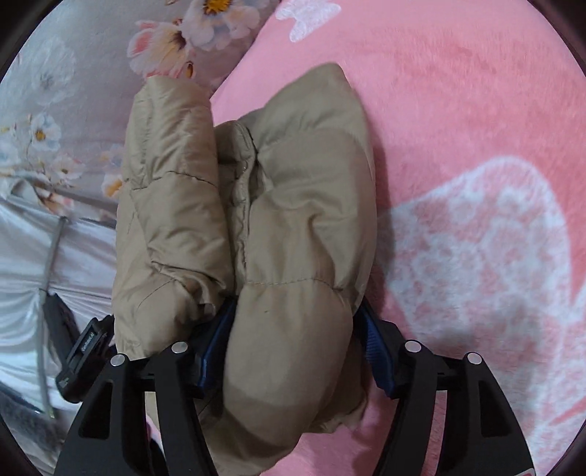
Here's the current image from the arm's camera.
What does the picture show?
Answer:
A black gripper is at a crumpled olive-brown piece of fabric lying on a pink fuzzy surface, with pale floral fabric to the left.
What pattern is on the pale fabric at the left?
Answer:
It has a floral print.
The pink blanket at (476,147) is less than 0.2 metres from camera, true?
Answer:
yes
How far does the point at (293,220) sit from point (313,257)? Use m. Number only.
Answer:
0.022
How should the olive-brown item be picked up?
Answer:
Pinch a raised fold and lift gently.
